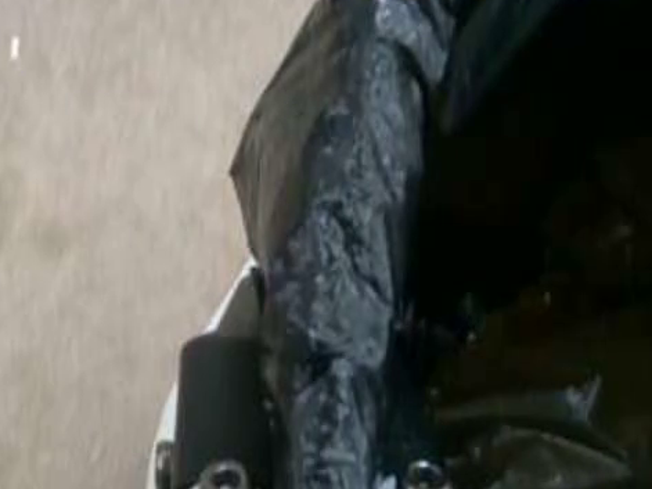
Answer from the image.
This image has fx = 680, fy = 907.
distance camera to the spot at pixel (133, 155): 44.9 cm
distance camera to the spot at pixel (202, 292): 42.8 cm
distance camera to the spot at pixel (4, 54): 44.5 cm
